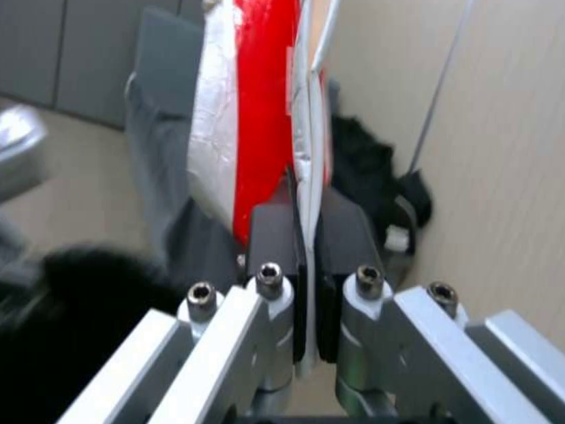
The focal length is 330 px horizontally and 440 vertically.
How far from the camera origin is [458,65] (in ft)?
3.387

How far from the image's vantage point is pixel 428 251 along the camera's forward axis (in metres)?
1.055

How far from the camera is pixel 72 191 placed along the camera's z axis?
1.143 m

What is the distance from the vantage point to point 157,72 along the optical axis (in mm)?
1746

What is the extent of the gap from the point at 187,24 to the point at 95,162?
0.740 m

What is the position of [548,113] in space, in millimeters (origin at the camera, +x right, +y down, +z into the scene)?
(648, -180, 815)

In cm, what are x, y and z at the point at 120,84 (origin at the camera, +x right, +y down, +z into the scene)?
(-91.3, -54.0, 184.7)

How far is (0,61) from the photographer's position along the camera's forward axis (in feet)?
5.386

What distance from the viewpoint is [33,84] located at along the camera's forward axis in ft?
5.619

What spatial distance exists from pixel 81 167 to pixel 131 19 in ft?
2.604

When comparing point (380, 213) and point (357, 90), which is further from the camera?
point (357, 90)

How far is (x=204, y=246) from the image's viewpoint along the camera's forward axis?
0.659 meters

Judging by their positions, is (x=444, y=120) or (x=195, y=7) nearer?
(x=444, y=120)

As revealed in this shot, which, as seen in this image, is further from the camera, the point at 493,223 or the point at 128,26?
the point at 128,26

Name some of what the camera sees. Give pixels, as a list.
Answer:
- carton (247, 110)

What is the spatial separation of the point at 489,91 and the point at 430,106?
188 mm

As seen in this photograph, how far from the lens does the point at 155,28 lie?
172.4cm

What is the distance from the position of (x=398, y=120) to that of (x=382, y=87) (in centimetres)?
14.1
